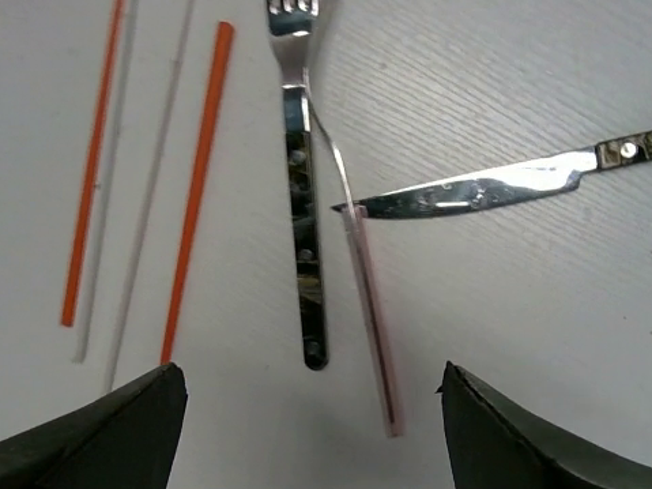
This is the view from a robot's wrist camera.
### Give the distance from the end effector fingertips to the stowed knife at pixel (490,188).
roughly 147 millimetres

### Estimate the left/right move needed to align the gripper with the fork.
I'd say 13 millimetres to the left.

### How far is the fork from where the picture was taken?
Roughly 251 millimetres from the viewpoint.

